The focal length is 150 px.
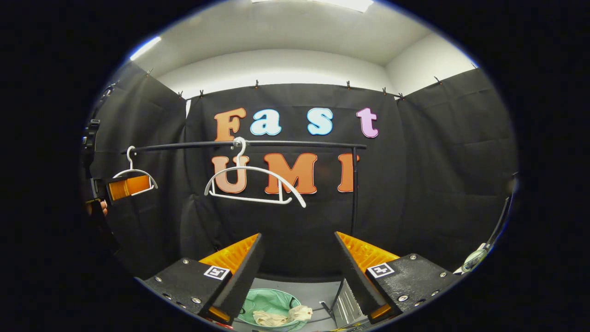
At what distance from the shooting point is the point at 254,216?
3.531ft

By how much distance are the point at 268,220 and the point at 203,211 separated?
605 mm

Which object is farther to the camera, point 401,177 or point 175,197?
point 401,177

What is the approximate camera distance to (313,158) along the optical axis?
41.52 inches

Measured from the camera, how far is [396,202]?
1070 millimetres

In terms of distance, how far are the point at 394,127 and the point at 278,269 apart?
1889 mm

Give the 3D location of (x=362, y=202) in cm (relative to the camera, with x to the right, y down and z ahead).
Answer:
(53.8, 30.9, 107.1)

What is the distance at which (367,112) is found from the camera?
1083 mm

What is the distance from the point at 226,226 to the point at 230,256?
1.257 m

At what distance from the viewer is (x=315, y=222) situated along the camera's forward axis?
41.96 inches

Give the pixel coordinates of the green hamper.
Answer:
(258,301)

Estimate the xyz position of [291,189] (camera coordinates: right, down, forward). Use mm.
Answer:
(-11, 56, 350)

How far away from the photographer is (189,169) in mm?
1028

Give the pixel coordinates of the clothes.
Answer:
(280, 319)

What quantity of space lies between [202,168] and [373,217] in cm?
155.8

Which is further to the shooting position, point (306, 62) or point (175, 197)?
point (306, 62)

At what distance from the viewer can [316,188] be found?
41.94 inches

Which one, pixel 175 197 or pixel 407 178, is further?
pixel 407 178

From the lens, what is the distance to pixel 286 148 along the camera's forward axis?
3.458 ft
